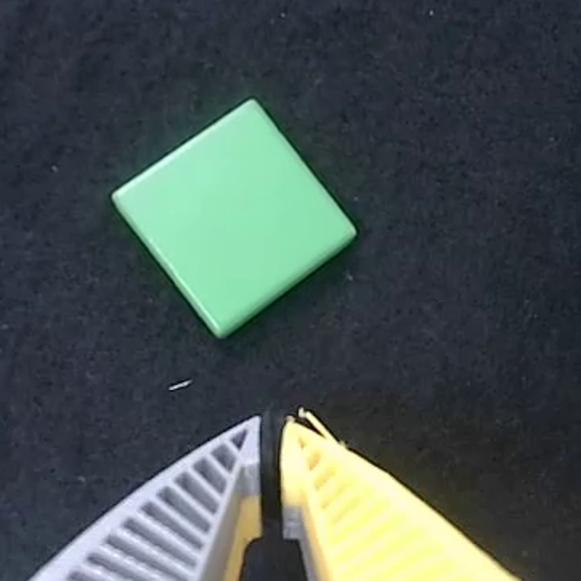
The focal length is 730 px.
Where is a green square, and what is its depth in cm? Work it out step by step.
Location: (231, 217)
Edges: (181, 146), (289, 288)
Apparent span = sqrt((289 - 181)^2 + (288 - 146)^2) = 178 px
Real span ≈ 3.5 cm
Distance = focal length * real span / apparent span = 730 * 3.5 / 178 = 14.4 cm
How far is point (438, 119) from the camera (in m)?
0.158
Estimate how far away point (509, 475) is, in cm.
15.1
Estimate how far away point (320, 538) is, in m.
0.103
